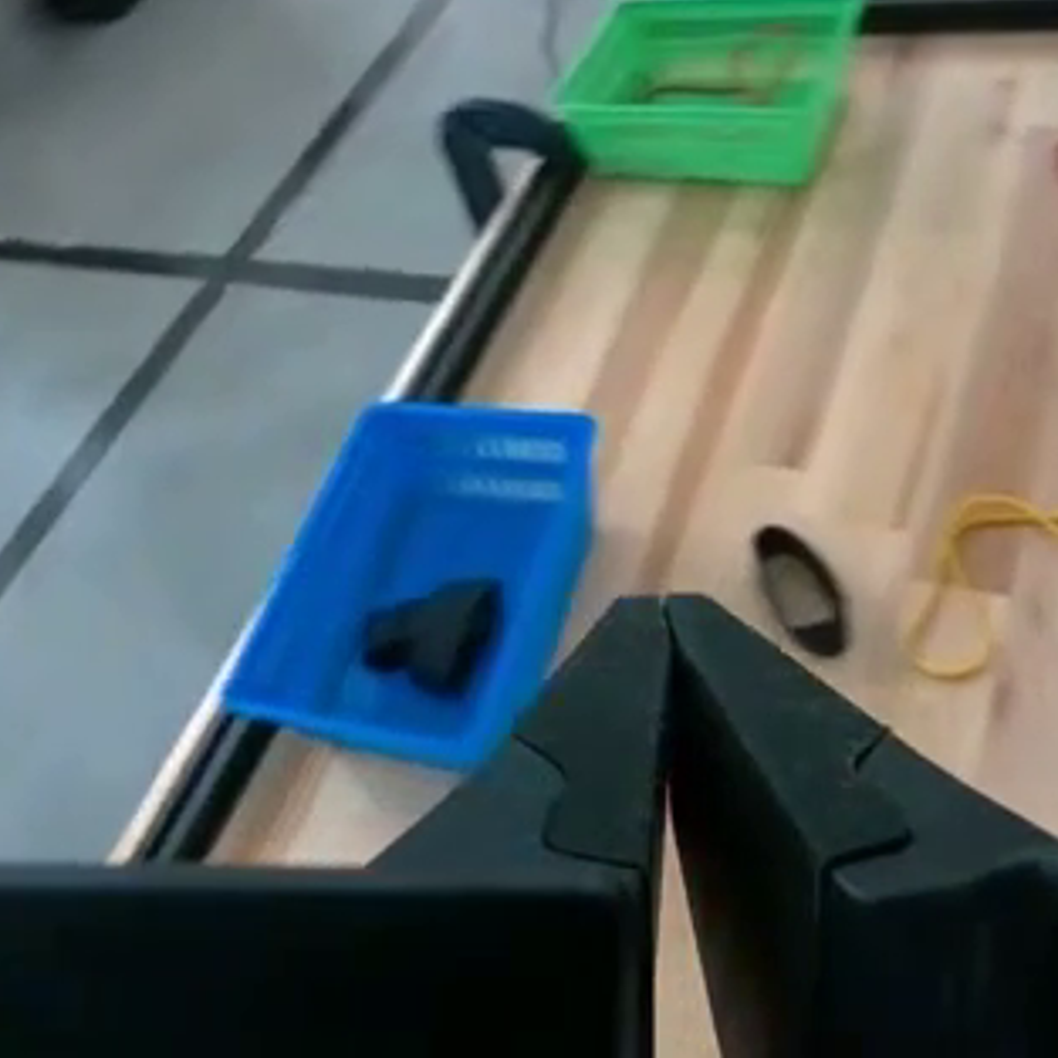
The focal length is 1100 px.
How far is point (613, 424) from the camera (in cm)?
52.5
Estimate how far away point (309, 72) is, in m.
2.712
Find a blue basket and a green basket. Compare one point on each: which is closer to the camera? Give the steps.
Blue basket: at (454, 498), depth ≈ 51.1 cm
Green basket: at (681, 59), depth ≈ 66.9 cm
Depths: 51.1 < 66.9
Closer: blue basket
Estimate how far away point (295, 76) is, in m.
2.721
